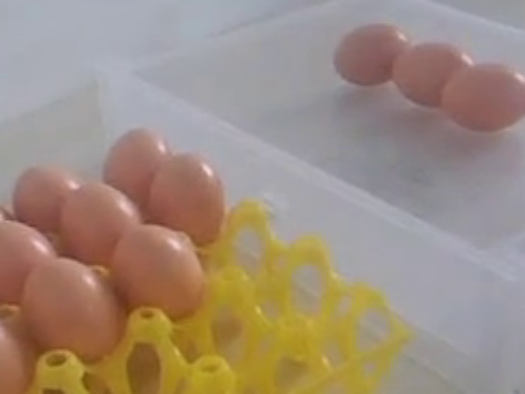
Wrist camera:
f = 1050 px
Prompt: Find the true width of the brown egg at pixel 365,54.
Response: 3.6cm or so.

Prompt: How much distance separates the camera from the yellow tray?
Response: Roughly 39.6cm from the viewpoint.

